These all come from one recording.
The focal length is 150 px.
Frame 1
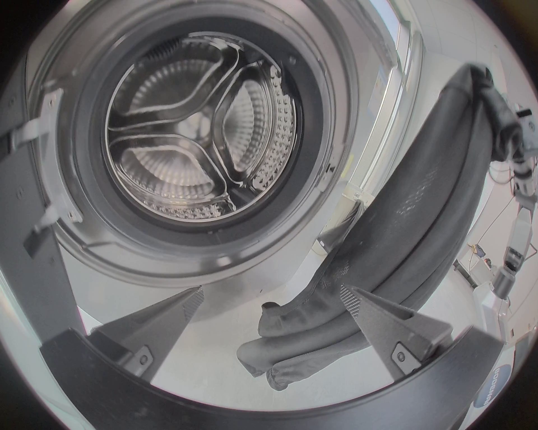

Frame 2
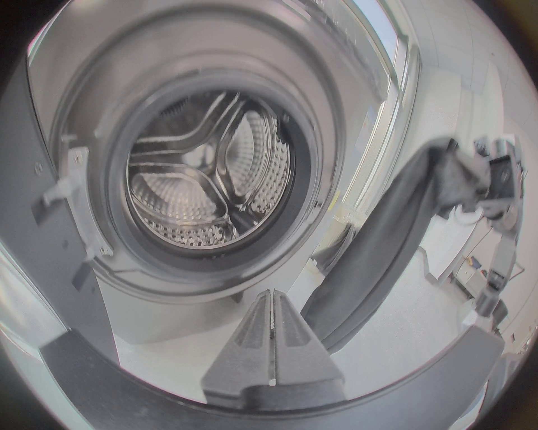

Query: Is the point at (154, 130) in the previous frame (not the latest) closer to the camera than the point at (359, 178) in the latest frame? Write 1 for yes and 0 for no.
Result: 1
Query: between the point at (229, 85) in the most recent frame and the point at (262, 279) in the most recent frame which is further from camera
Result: the point at (262, 279) in the most recent frame
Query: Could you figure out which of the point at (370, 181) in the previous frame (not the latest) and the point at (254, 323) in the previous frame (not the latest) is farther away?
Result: the point at (370, 181) in the previous frame (not the latest)
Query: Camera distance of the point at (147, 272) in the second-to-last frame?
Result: 168 millimeters
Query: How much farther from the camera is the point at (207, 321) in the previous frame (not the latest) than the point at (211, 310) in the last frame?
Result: 49 millimeters
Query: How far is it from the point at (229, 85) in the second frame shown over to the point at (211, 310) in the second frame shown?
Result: 430 millimeters
